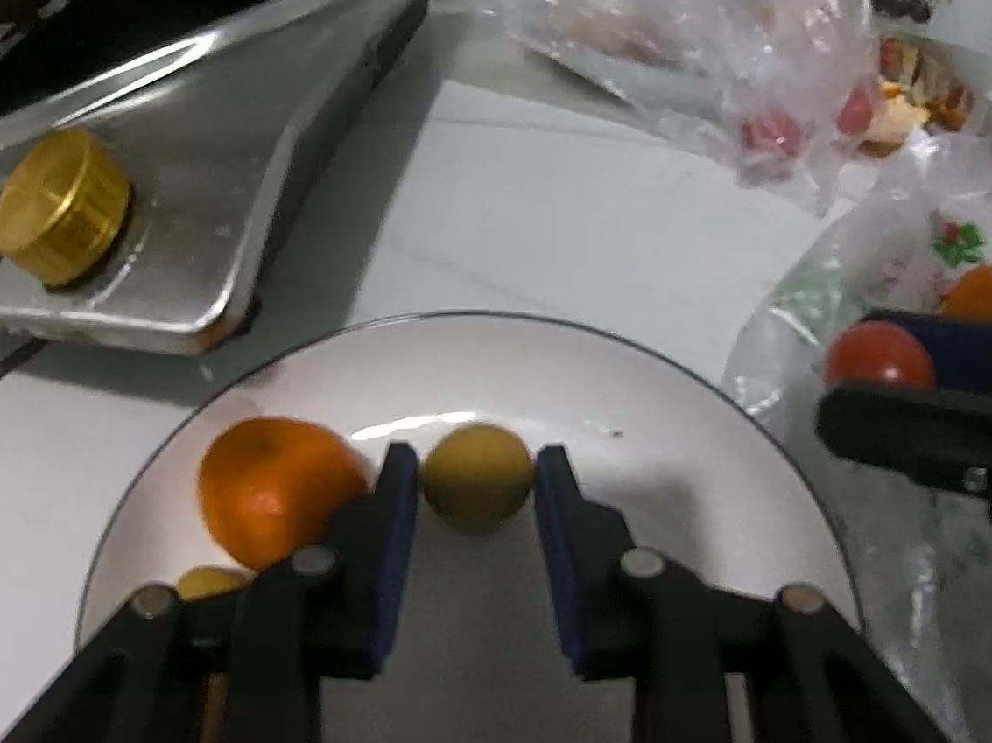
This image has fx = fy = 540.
the round yellow fruit near [476, 475] est. width: 2.4 cm
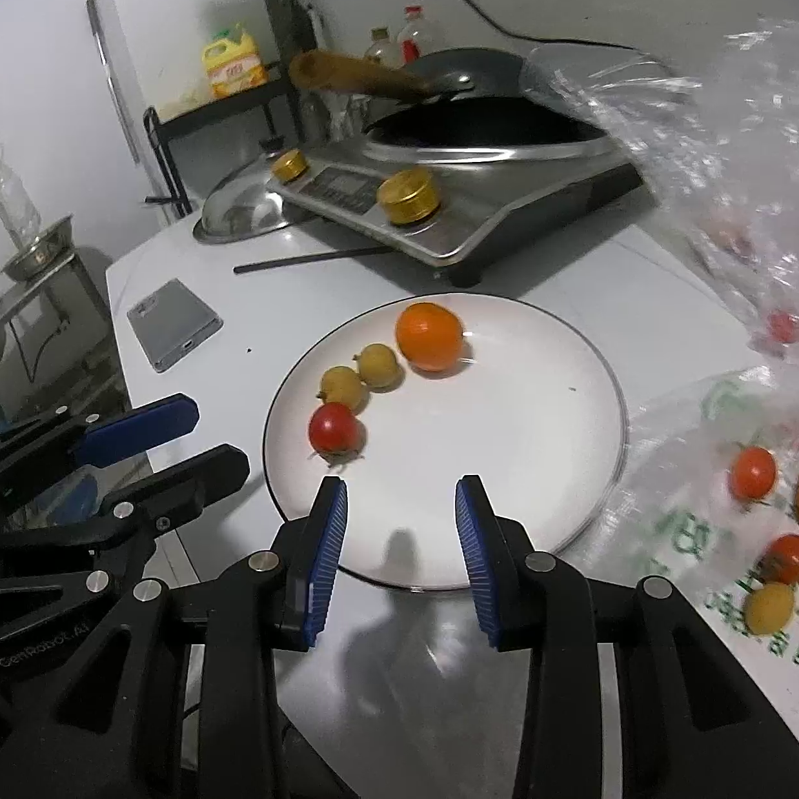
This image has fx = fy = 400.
the red tomato near [335, 433] est. width: 2.6 cm
